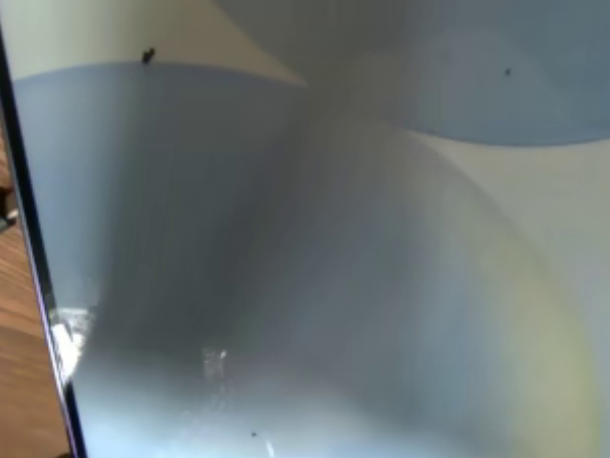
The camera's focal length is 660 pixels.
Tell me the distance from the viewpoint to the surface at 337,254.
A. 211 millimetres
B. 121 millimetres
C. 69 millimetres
C. 69 millimetres
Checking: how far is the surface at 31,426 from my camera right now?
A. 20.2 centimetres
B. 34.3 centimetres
B. 34.3 centimetres
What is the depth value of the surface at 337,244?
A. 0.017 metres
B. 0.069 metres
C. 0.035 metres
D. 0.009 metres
B. 0.069 metres
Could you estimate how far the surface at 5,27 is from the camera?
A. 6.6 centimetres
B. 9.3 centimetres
A. 6.6 centimetres
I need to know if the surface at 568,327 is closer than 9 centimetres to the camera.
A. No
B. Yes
B. Yes
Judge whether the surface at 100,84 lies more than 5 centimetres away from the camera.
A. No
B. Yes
B. Yes
